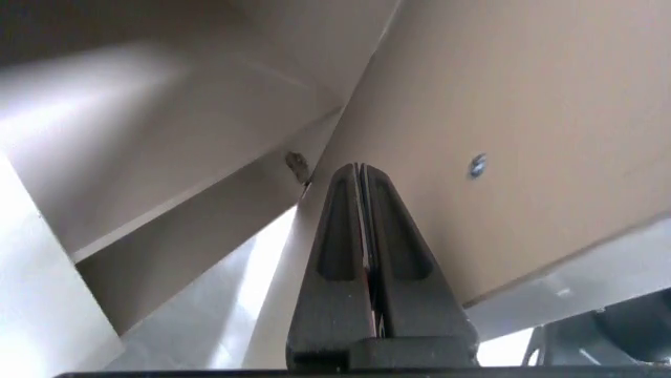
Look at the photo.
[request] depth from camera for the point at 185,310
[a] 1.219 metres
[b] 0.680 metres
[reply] [b] 0.680 metres
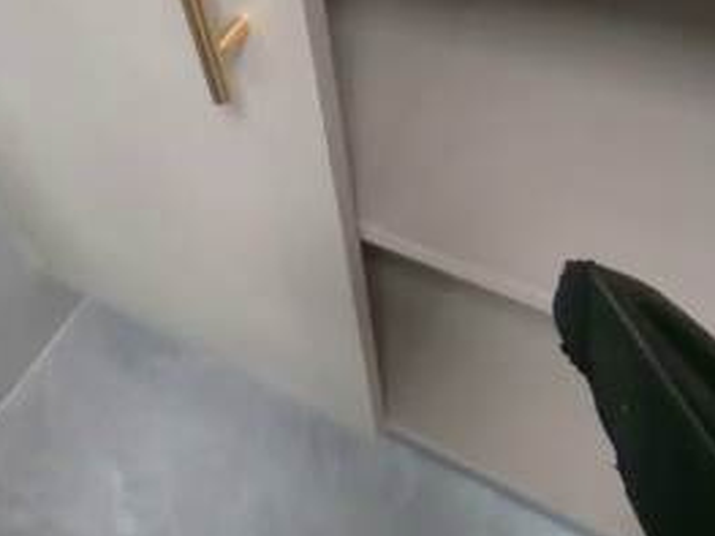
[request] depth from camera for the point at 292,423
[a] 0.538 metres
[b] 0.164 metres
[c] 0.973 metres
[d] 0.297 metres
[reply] [c] 0.973 metres
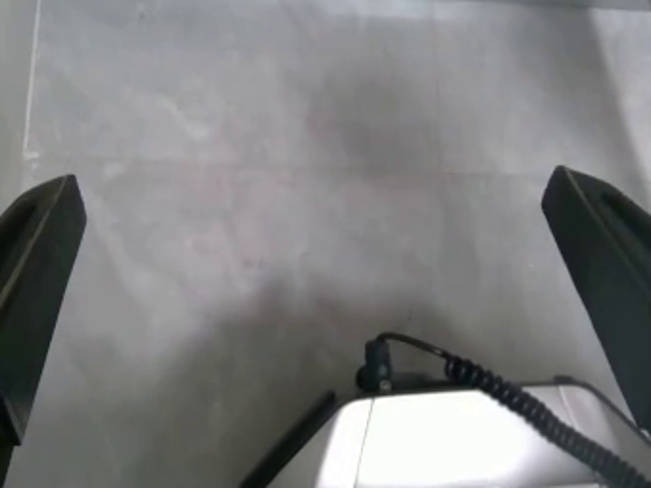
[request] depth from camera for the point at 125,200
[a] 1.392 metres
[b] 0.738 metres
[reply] [b] 0.738 metres
